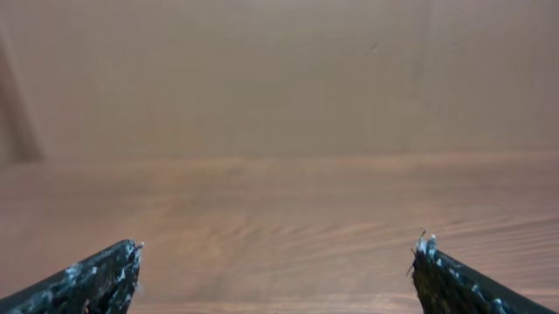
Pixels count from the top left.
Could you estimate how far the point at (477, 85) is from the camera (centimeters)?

60.0 cm

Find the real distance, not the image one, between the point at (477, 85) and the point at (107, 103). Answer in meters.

0.781 m

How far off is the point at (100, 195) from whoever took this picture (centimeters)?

49.7 cm

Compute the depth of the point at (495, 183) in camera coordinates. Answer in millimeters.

509 mm

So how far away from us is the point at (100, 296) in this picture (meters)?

0.076 m

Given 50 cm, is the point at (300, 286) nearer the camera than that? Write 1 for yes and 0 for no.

1

